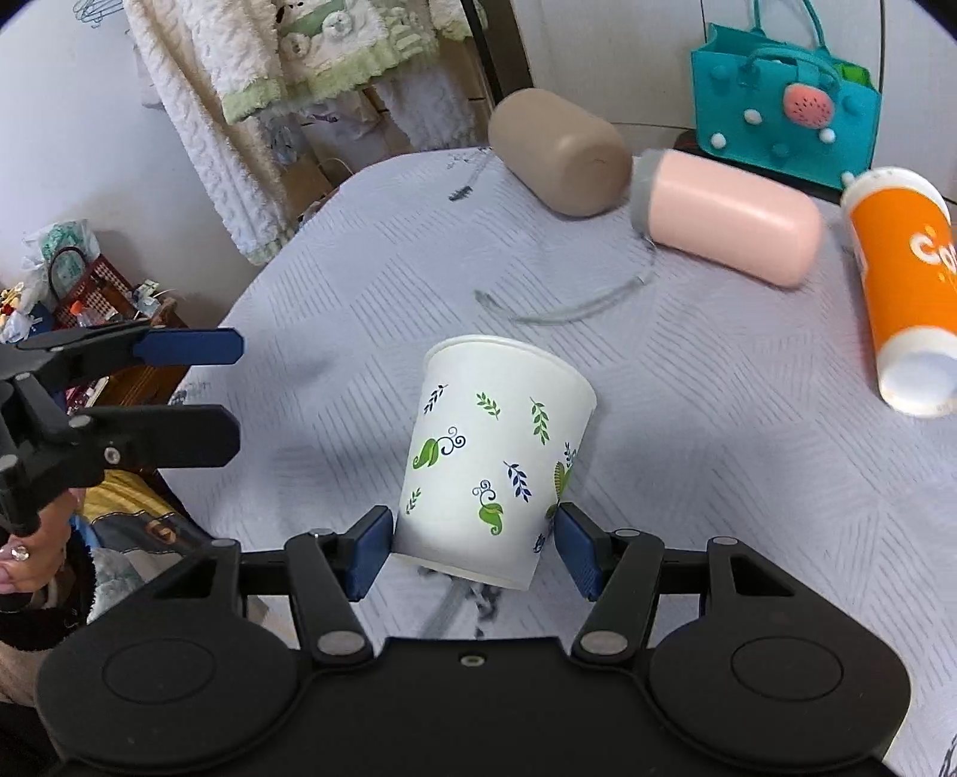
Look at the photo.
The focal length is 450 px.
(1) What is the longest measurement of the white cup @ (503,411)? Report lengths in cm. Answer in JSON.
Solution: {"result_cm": 7.3}
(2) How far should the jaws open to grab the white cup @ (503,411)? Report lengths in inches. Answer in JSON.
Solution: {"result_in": 2.0}
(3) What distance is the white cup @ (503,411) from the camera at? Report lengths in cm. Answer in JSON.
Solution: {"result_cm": 13.2}
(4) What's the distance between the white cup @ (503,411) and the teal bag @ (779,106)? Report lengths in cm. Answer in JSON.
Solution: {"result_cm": 66.0}
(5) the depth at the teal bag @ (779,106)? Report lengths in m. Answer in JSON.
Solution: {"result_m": 0.397}
